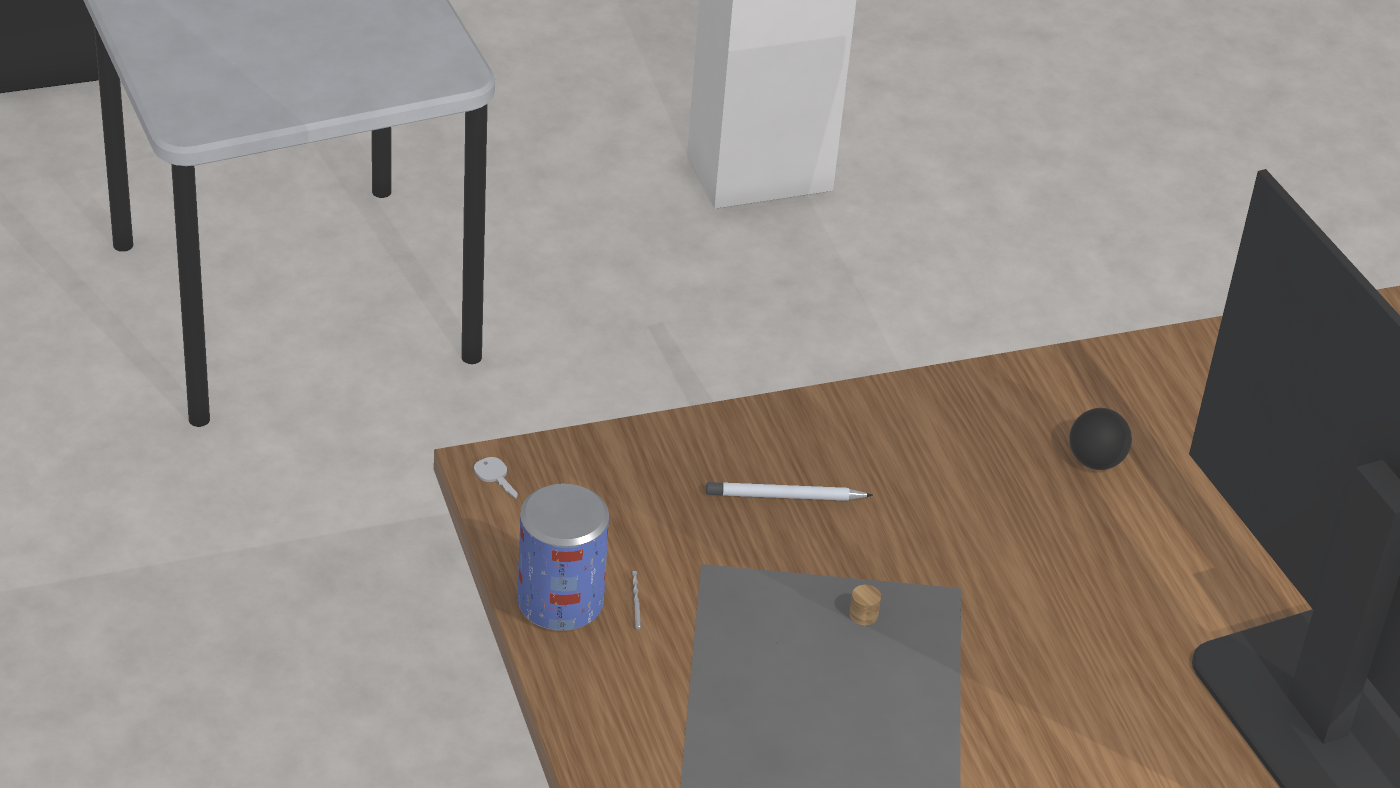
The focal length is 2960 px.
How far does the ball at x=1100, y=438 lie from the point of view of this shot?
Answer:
2.68 m.
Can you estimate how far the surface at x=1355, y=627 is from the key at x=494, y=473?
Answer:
0.77 m.
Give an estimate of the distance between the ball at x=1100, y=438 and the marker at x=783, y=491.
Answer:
0.29 m.
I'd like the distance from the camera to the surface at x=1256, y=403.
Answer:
2.49 m.
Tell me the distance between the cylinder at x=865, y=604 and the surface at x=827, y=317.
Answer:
1.63 m.
